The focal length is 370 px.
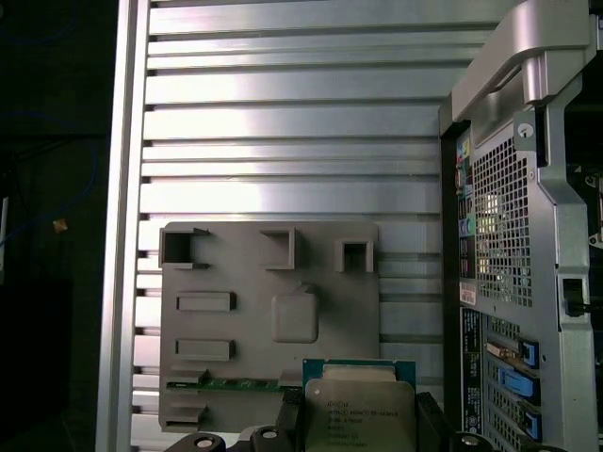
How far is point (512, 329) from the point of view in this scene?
0.26 m

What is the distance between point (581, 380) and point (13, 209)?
1.55 metres

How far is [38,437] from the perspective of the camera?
1.20 metres

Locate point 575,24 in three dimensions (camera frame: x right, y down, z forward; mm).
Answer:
(151, -115, 204)

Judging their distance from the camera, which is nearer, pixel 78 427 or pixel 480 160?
pixel 480 160

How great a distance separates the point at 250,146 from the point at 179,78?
4.35 inches

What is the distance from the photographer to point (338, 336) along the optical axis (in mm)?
361

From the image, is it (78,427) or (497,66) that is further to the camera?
(78,427)

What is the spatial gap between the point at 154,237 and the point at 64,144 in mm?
1162

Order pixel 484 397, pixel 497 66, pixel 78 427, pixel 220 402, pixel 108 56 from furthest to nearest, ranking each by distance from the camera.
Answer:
pixel 108 56, pixel 78 427, pixel 220 402, pixel 484 397, pixel 497 66

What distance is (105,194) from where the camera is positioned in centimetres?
126.2

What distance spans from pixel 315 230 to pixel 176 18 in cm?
28.1

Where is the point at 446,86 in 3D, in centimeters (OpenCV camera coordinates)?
(14.6, -14.7, 37.6)

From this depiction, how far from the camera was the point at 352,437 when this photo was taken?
0.12 m

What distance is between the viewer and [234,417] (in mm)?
362

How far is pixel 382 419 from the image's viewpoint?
12.1cm

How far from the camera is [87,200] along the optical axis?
126.5 centimetres

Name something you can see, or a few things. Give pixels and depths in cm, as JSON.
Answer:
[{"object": "grey plastic tray", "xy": [236, 272], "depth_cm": 37.3}, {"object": "cpu", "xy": [360, 411], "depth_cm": 12.2}, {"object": "long green circuit strip", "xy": [236, 383], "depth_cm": 35.7}]
